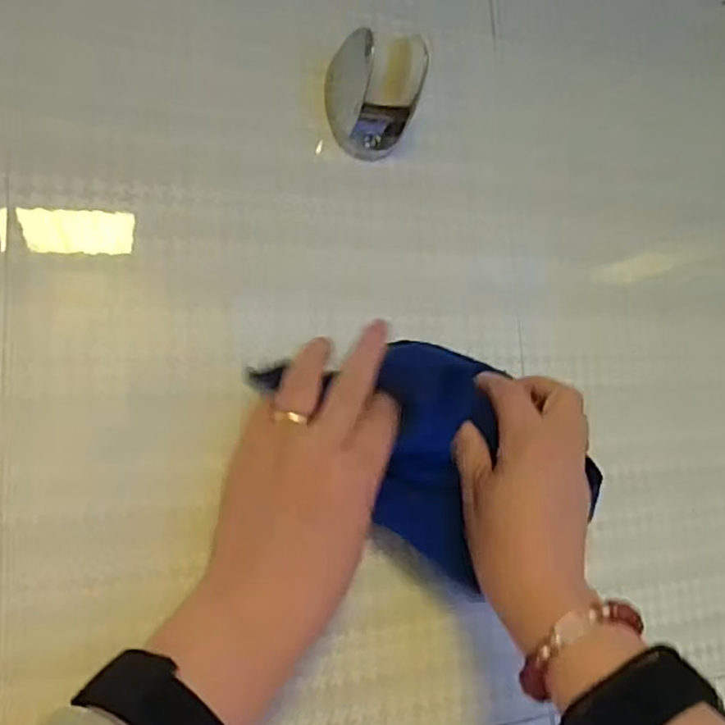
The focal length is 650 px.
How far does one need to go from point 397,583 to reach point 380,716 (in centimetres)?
7.1

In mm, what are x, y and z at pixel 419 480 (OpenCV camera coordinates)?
(31, 64, 351)

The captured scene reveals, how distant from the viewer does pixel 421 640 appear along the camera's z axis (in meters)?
0.38

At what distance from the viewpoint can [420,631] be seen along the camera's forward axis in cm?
37.7

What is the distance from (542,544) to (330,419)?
0.12 m

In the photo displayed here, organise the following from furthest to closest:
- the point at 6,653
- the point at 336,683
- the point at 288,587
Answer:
the point at 336,683 > the point at 6,653 > the point at 288,587

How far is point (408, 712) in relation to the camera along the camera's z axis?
367 millimetres

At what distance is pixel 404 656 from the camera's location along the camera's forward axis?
0.37 m

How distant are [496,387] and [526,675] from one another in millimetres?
144

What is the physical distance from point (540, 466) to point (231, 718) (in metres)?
0.18

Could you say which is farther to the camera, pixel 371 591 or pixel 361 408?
pixel 371 591

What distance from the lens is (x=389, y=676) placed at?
367 millimetres

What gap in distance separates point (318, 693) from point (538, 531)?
0.15 meters

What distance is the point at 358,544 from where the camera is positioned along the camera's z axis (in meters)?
0.29

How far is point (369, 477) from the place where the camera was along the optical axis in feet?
0.98

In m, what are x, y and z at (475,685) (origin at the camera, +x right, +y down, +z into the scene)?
(0.066, 0.189, 0.380)

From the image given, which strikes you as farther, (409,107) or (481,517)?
(409,107)

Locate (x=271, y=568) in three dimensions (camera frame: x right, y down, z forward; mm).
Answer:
(-39, 89, 281)

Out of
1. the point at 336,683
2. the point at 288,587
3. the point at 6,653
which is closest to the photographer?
the point at 288,587

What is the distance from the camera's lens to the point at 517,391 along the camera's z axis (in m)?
0.36

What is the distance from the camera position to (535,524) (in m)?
0.31

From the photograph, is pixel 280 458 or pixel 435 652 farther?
pixel 435 652

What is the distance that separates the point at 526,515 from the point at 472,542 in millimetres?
31
